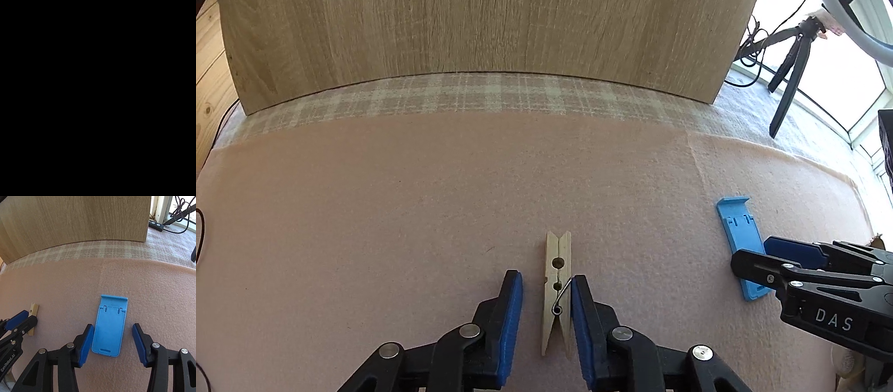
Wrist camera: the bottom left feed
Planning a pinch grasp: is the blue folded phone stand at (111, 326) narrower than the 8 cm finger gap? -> yes
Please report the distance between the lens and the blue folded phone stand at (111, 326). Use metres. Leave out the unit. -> 0.122
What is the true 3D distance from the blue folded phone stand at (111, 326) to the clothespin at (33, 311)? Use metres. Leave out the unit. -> 0.137
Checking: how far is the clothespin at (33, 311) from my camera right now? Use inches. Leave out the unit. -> 5.2
